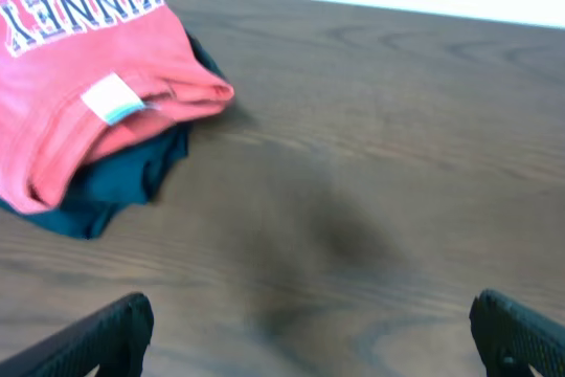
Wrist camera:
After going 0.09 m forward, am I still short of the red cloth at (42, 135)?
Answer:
yes
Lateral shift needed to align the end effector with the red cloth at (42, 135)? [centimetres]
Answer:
21.7 left
